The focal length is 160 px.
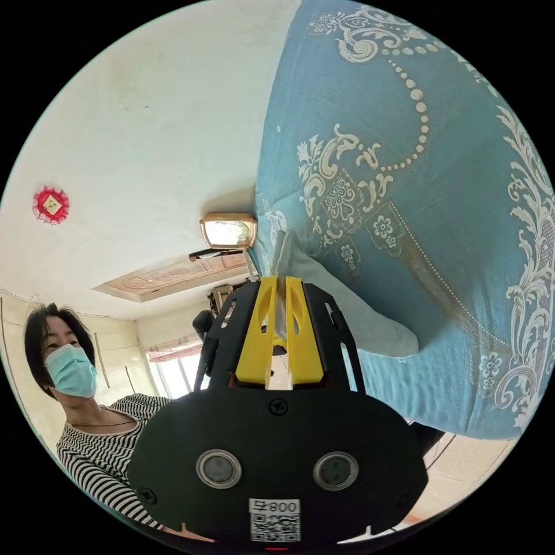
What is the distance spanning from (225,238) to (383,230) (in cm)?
95.6

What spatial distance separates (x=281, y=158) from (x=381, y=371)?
612mm

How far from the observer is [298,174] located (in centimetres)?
36.3

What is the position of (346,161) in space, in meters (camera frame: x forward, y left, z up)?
(0.218, -0.121, 0.207)

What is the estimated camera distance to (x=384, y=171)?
0.534 feet

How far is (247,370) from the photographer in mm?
61

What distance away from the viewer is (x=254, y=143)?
1.565 feet

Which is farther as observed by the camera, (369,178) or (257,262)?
(257,262)

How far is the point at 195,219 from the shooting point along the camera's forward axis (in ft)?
2.690

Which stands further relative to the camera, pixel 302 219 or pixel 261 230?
pixel 261 230

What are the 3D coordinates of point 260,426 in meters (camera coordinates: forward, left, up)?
(0.039, 0.005, -0.045)

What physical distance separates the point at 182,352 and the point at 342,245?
359.7 cm

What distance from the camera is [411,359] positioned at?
0.189 m

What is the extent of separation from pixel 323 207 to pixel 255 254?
87.2 centimetres

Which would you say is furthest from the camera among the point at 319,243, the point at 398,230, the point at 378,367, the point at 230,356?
the point at 319,243

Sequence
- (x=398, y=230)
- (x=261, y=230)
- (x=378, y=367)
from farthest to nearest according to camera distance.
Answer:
(x=261, y=230)
(x=378, y=367)
(x=398, y=230)

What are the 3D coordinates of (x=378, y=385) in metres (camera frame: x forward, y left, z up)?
(0.280, -0.233, -0.236)

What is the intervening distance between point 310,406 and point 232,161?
747 mm

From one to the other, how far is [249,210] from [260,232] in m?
0.151

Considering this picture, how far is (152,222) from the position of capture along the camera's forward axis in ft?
2.276

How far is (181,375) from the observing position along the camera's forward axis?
2.760m

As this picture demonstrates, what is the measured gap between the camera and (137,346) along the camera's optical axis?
97.41 inches
